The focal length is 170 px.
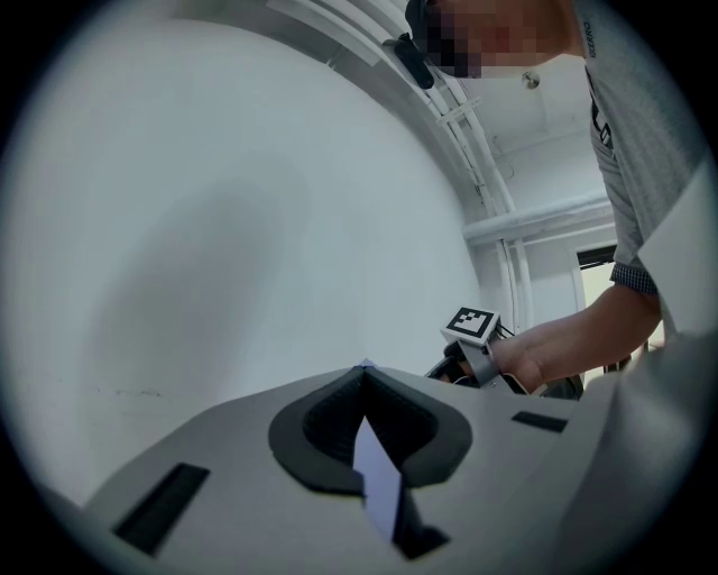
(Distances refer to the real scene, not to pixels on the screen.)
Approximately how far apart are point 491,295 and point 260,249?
1972 mm

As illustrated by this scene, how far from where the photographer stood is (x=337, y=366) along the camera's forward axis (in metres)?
0.390

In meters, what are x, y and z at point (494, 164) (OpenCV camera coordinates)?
(1.218, -1.088, 1.097)

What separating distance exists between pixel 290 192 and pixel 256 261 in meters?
0.190

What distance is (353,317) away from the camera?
449mm

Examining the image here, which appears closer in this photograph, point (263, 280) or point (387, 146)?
point (263, 280)

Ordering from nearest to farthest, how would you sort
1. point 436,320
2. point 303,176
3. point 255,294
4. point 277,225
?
point 255,294
point 277,225
point 303,176
point 436,320

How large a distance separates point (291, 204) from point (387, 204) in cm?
40.4

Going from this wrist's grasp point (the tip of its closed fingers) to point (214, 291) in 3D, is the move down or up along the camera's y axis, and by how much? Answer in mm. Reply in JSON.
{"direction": "up", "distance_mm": 41}

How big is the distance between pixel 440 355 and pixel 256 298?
2.796 ft

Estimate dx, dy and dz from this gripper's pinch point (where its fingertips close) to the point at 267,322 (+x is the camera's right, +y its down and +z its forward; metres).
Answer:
(-0.185, 0.021, 0.190)

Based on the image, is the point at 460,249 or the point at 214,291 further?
the point at 460,249

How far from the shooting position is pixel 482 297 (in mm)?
1549

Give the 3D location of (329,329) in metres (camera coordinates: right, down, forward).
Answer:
(-0.072, 0.108, 0.393)

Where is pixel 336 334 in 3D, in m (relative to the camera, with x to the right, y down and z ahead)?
(-0.058, 0.122, 0.404)

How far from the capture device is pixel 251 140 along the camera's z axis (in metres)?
0.298

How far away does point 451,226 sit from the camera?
1166 mm

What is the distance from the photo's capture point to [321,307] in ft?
1.273

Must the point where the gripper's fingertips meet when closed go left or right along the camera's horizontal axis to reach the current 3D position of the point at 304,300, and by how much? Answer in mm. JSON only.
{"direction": "left", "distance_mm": 129}

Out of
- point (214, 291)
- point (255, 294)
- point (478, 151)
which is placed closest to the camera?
point (214, 291)

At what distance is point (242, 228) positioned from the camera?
28.6 cm

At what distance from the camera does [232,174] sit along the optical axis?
10.67 inches

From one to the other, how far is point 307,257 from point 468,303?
1.313 meters

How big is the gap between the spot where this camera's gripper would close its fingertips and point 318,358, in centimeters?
29.4

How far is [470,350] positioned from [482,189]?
74.33 inches

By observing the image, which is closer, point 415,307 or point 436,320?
point 415,307

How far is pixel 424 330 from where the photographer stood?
0.695 m
